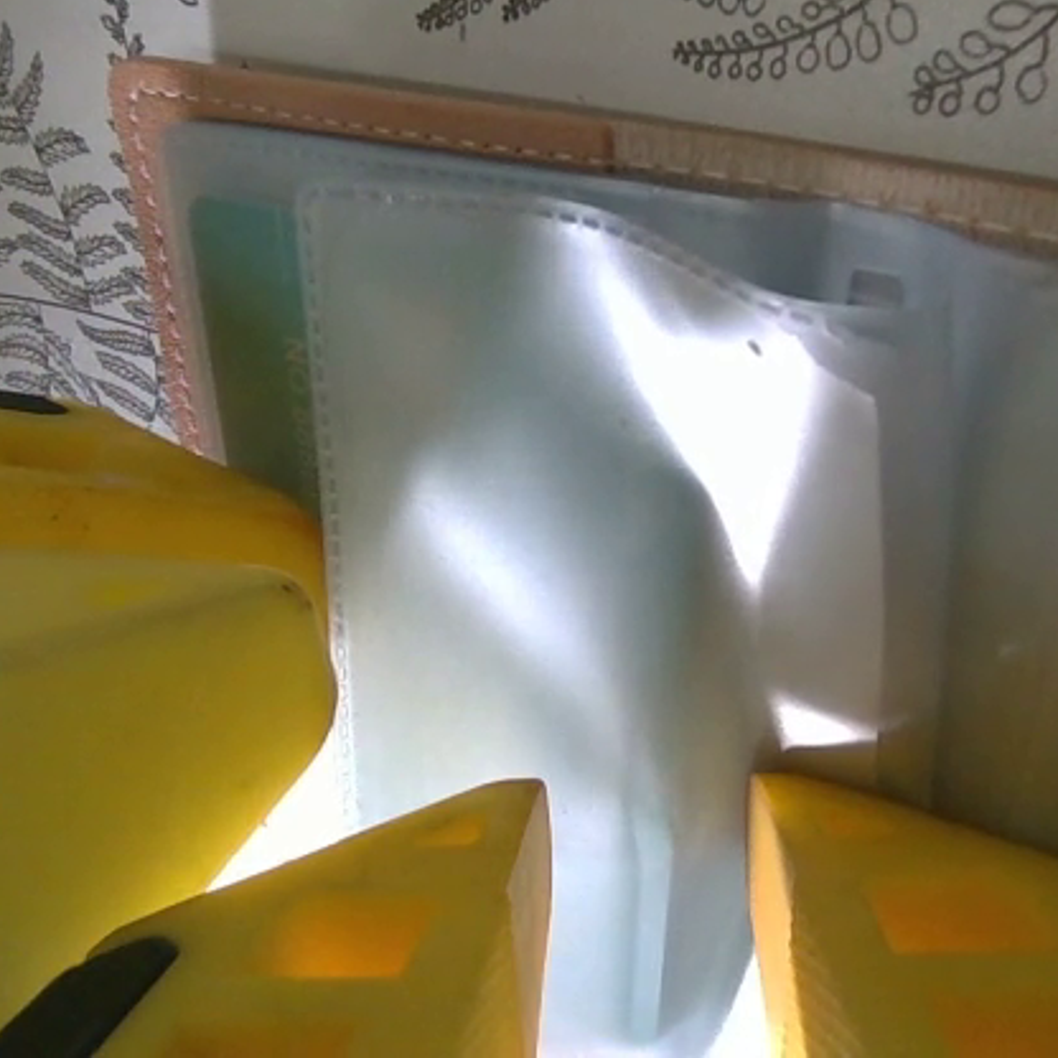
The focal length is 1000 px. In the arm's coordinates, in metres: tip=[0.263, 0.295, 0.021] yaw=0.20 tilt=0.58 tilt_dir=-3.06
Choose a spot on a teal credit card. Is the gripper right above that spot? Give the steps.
Teal credit card: pixel (245, 242)
Going straight down, the gripper lands at: (663, 813)
Error right in the picture ≈ -0.048 m
Error up in the picture ≈ 0.051 m
Picture right, in the arm's axes = (cos(yaw), sin(yaw)) = (cos(0.20), sin(0.20)) = (0.980, 0.199)
Picture up, in the arm's axes = (-sin(yaw), cos(yaw)) = (-0.199, 0.980)
Move = error right * picture right + error up * picture up = -0.048 * (0.980, 0.199) + 0.051 * (-0.199, 0.980) = (-0.057, 0.040) m
Goal = tip + move = (0.263, 0.295) + (-0.057, 0.040) = (0.206, 0.335) m
Length of the move = sqrt((-0.057)^2 + 0.040^2) = 0.070 m
Lined up (within 0.02 m)? 0.070 >= 0.02, so no
